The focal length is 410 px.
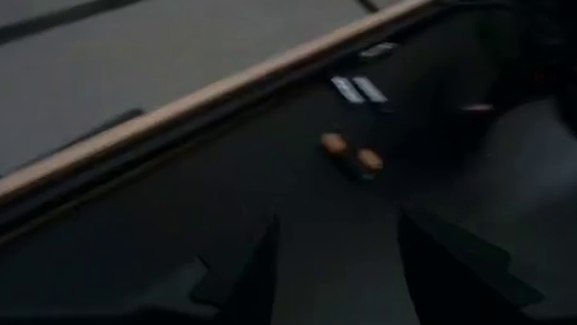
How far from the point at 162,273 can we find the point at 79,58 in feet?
4.17

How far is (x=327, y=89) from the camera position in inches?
15.40

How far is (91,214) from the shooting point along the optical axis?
11.42 inches

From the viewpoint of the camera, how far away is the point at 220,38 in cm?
150.0

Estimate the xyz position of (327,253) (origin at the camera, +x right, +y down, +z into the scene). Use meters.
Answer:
(0.030, 0.069, 0.313)

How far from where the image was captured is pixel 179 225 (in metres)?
0.30

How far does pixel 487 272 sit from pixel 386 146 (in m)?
0.31

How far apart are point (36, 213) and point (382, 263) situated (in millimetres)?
249

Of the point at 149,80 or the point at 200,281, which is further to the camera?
the point at 149,80

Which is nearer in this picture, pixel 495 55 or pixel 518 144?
pixel 495 55

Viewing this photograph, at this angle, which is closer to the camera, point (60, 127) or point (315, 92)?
point (315, 92)

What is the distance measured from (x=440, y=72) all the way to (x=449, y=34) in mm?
67

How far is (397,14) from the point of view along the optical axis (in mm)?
454

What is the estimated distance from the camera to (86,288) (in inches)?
10.51

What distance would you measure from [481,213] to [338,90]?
0.563ft

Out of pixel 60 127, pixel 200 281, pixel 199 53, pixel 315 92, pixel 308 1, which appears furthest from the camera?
pixel 308 1

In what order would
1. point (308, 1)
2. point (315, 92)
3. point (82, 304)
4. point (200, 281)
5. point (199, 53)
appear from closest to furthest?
point (200, 281), point (82, 304), point (315, 92), point (199, 53), point (308, 1)

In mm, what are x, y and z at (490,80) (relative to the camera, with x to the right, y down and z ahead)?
(225, -92, 448)

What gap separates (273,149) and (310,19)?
4.678 feet

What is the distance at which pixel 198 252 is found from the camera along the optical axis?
0.29 m

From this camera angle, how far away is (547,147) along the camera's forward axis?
0.42 m

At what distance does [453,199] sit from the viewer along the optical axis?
1.186 feet

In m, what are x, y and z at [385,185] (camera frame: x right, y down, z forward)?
(0.084, 0.020, 0.354)
